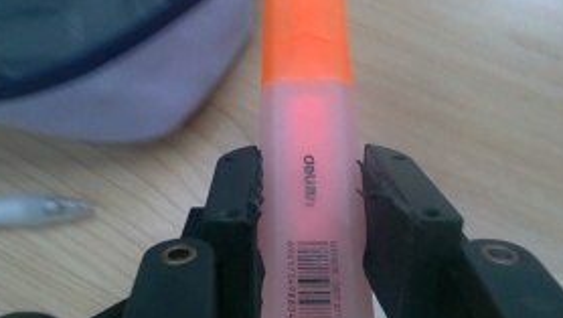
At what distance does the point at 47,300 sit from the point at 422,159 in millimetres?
149

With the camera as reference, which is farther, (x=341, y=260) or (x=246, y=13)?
(x=246, y=13)

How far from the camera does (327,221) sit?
0.274 ft

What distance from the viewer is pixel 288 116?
3.60 inches

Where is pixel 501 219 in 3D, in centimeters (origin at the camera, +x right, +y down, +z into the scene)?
(8.0, 2.2, 16.2)

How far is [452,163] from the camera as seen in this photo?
6.81 inches

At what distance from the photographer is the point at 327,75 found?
0.309 ft

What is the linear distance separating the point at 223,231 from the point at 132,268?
10.1 cm

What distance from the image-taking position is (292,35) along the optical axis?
0.323 feet

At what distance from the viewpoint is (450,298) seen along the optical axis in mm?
72

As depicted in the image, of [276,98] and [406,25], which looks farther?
[406,25]

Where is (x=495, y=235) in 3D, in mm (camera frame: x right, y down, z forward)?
(76, 28, 159)

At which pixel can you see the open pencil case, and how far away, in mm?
[49, 27], 201 mm

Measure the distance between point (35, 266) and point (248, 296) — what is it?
0.399 ft

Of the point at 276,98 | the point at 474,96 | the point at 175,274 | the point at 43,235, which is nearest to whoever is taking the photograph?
the point at 175,274

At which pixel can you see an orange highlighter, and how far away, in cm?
(310,146), 8.9 cm

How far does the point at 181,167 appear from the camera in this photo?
0.580ft

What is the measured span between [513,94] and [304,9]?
0.124m

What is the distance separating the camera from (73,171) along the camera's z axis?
0.178 meters
